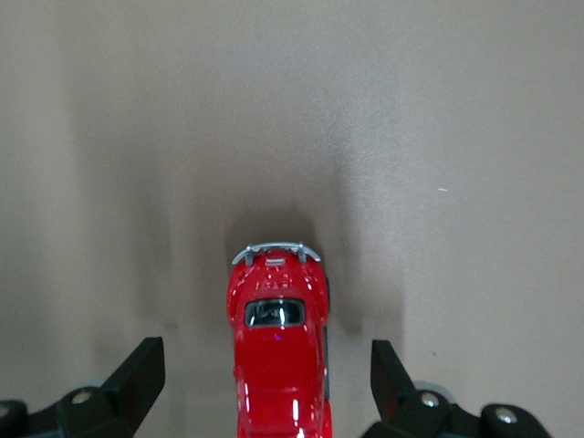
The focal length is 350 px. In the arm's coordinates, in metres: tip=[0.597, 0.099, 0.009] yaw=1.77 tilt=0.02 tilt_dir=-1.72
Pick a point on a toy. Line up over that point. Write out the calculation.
Toy: pixel (278, 289)
Spot straight below the gripper: (271, 348)
Gap right in the image ≈ 0.006 m
Gap up in the image ≈ 0.035 m
Image right, in the arm's axes = (cos(yaw), sin(yaw)) = (cos(1.77), sin(1.77)) = (-0.198, 0.980)
Image up, in the arm's axes = (-sin(yaw), cos(yaw)) = (-0.980, -0.198)
Move = gap right × image right + gap up × image up = 0.006 × (-0.198, 0.980) + 0.035 × (-0.980, -0.198) = (-0.035, -0.001) m
Goal = tip + move = (0.597, 0.099) + (-0.035, -0.001) = (0.562, 0.098) m
Distance to move = √((-0.035)² + (-0.001)²) = 0.035 m
Already lined up (within 0.02 m)? 0.035 ≥ 0.02, so no
